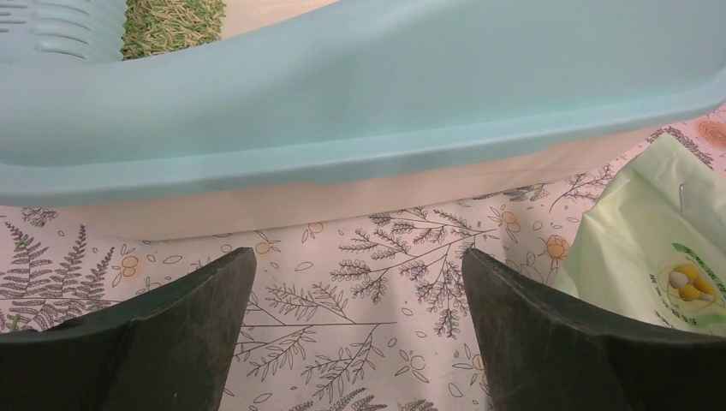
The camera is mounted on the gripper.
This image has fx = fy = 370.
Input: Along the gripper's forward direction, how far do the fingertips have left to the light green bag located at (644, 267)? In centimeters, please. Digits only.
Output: 1.5
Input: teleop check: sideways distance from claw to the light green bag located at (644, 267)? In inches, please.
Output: right 5.7
